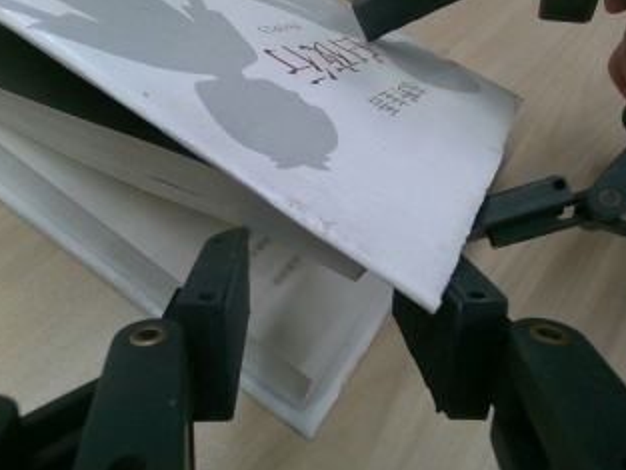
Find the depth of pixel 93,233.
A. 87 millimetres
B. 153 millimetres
B
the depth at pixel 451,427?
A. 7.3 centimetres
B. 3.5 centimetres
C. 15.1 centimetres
C
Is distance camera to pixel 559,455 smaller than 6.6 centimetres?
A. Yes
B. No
A
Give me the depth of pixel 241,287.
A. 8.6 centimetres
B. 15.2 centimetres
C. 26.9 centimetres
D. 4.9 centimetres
A
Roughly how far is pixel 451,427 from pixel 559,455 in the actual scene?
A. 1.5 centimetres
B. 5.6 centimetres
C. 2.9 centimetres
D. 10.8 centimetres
D
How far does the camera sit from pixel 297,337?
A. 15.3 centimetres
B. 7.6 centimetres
A
